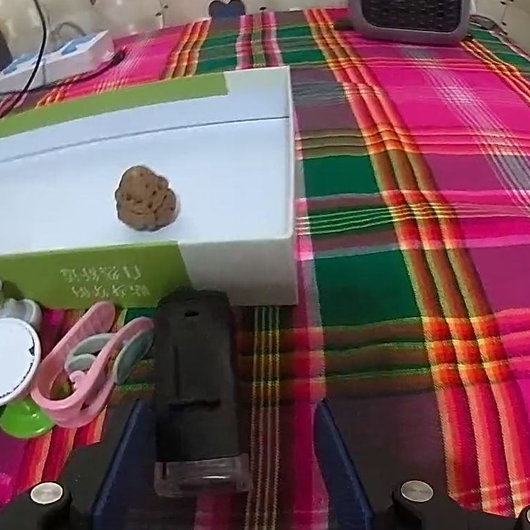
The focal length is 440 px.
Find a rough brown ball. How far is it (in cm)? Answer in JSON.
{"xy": [145, 199], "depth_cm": 18.4}
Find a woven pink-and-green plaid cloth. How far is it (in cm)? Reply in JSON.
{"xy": [515, 313], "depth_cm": 13.9}
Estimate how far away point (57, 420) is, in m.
0.135
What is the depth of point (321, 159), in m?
0.219
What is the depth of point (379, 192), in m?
0.194
